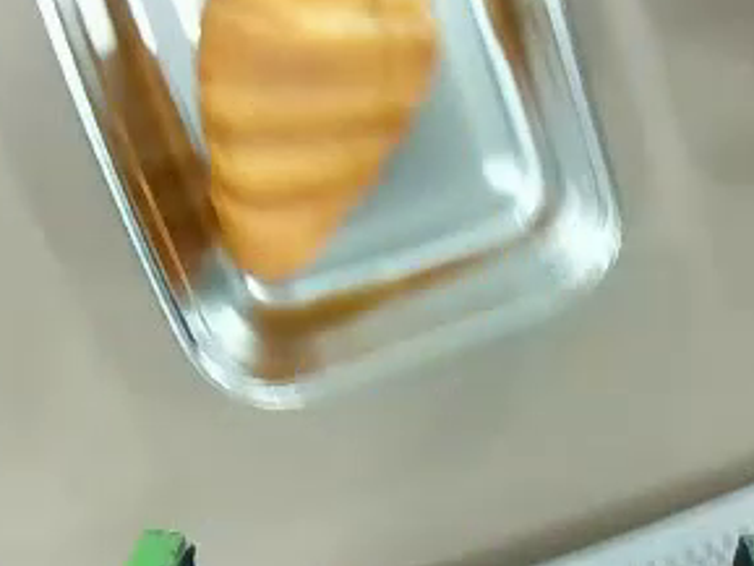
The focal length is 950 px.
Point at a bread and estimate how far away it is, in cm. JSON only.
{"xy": [319, 32], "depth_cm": 24.1}
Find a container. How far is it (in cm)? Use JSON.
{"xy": [489, 223], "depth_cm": 30.3}
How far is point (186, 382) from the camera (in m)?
0.32
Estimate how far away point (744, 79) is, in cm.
30.8
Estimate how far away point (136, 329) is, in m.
0.31
